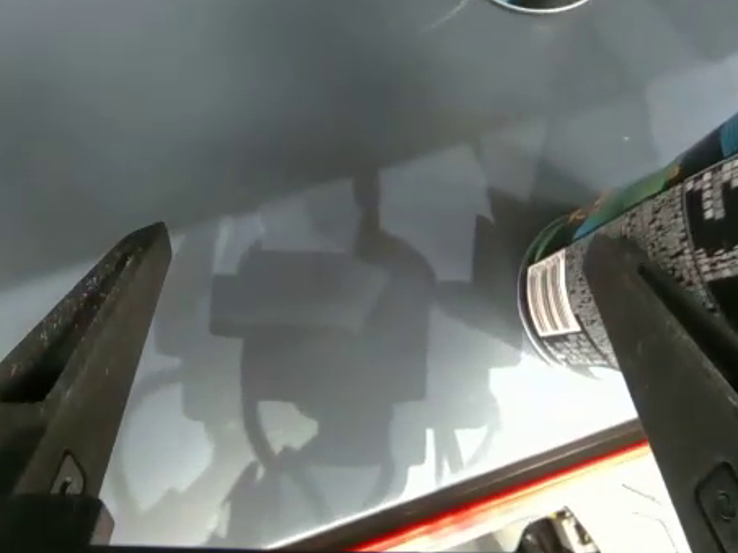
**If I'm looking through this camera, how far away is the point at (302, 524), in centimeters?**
Approx. 18.1 cm.

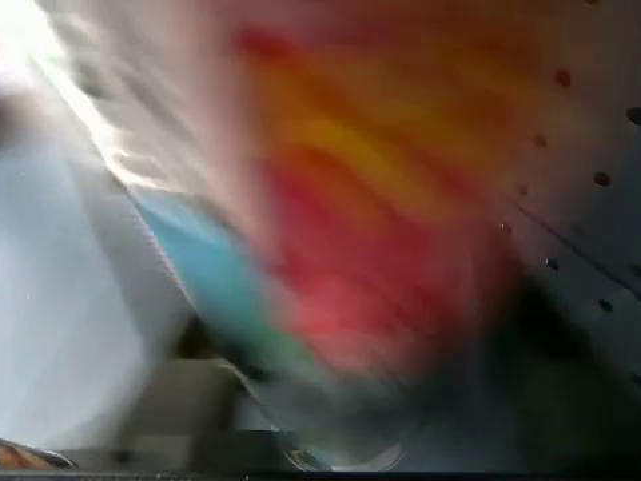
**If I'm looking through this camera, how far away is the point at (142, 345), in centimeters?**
Approx. 24.5 cm.

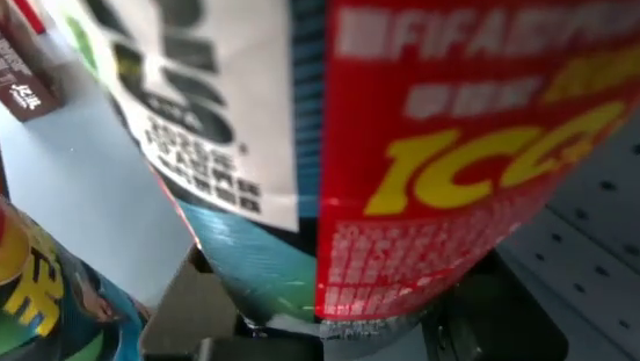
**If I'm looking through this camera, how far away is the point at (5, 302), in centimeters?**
Approx. 11.7 cm.

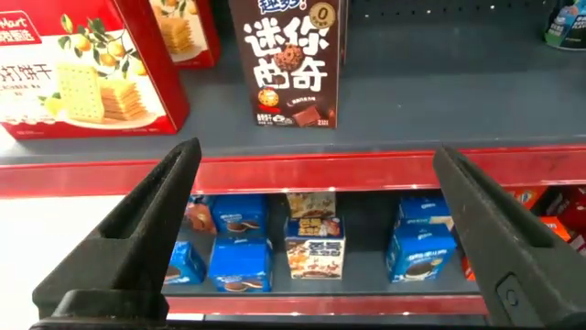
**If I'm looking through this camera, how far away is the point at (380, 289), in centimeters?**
Approx. 56.9 cm.

